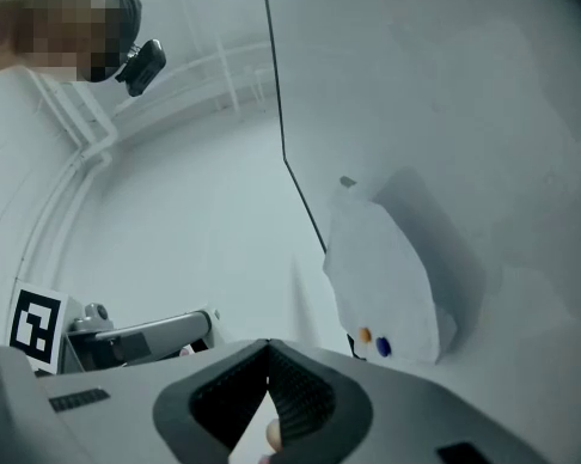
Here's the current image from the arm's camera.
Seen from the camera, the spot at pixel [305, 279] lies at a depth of 75.0cm.
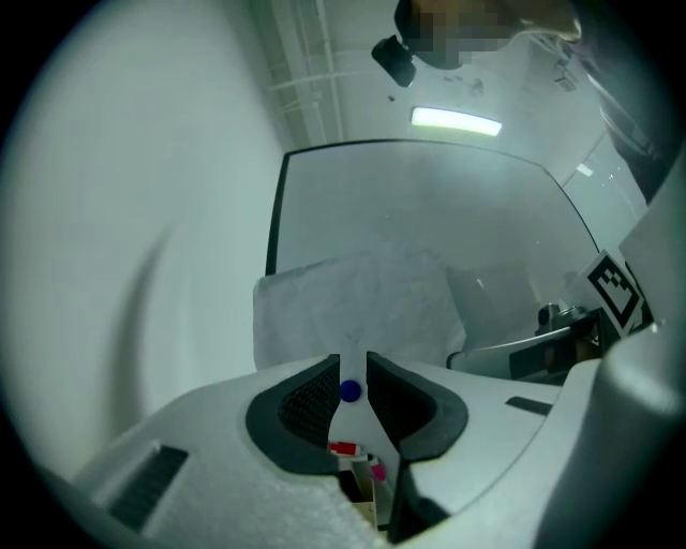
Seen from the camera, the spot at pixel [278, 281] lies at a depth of 24.4cm.
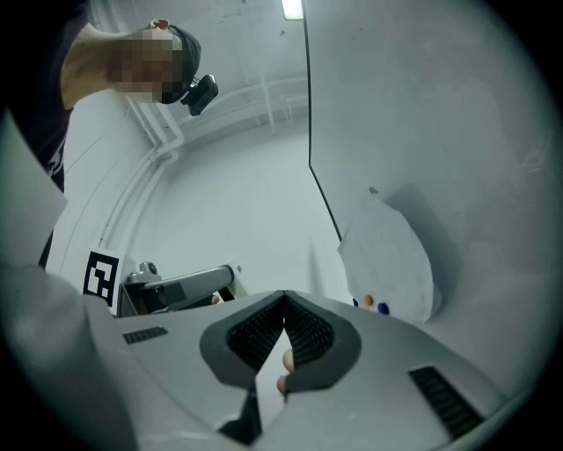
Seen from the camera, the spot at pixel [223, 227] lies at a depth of 96.7cm.
